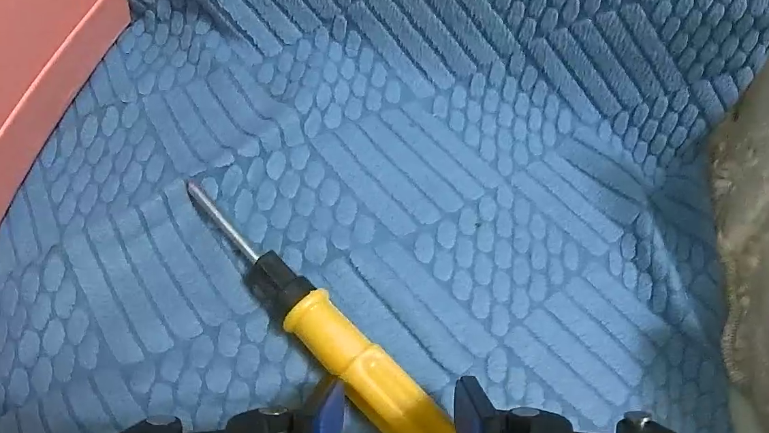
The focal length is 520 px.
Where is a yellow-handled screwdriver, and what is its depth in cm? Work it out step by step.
Location: (406, 414)
Edges: (318, 360), (354, 325)
Size in pixels = √((354 - 318)² + (360 - 325)²) = 50 px
Actual size ≈ 1.7 cm
Distance = focal length × actual size / size in pixels = 520 × 1.7 / 50 = 17.7 cm
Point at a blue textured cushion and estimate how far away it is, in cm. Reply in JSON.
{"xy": [448, 73], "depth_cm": 25.9}
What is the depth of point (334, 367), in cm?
17.6
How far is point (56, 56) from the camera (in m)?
0.18
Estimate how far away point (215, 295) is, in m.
0.19
